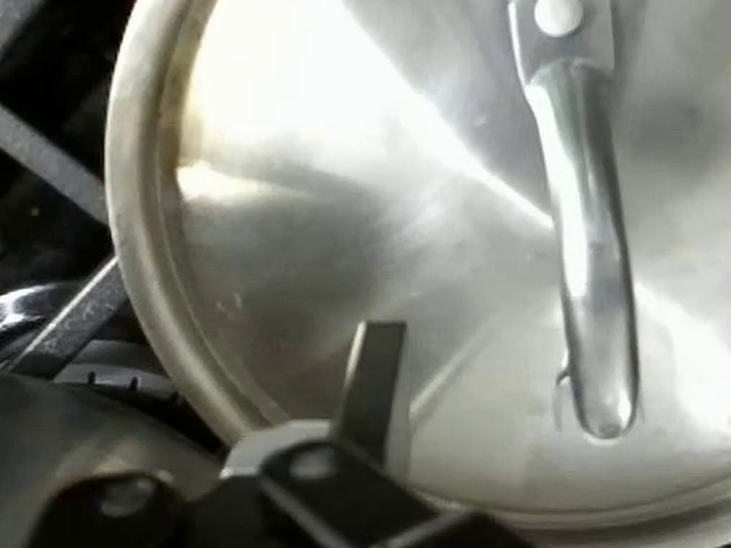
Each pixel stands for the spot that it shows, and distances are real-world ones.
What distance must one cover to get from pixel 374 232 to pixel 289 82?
37 mm

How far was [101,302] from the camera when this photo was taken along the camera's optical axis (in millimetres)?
248

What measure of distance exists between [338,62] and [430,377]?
0.08 meters

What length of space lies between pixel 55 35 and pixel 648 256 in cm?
13.2

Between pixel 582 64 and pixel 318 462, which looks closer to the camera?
pixel 318 462

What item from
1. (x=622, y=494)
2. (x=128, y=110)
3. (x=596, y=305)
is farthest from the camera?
(x=622, y=494)

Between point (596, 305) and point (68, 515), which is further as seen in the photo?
point (596, 305)

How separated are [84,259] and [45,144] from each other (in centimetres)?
8.5

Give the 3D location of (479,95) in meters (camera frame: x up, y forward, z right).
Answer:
(0.036, 0.208, 0.023)

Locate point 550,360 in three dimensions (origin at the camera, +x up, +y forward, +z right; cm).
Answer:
(-1.9, 23.5, 4.2)

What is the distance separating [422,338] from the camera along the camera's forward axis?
0.24 metres

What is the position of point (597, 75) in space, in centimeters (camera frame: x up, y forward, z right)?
(3.7, 19.0, 4.3)

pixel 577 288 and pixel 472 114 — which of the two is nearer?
pixel 577 288

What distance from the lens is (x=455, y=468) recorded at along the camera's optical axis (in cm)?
25.3

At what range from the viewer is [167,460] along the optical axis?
0.23 meters

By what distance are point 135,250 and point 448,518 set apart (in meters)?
0.15

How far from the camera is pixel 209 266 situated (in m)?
0.24

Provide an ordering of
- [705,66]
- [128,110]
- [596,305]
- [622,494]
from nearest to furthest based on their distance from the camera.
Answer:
1. [596,305]
2. [705,66]
3. [128,110]
4. [622,494]

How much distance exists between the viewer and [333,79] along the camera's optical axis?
213 mm

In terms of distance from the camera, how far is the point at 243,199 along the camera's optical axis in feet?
0.75

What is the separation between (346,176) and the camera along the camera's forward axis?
22.4 centimetres

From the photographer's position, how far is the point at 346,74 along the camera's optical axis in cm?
21.2

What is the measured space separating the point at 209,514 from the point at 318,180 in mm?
117
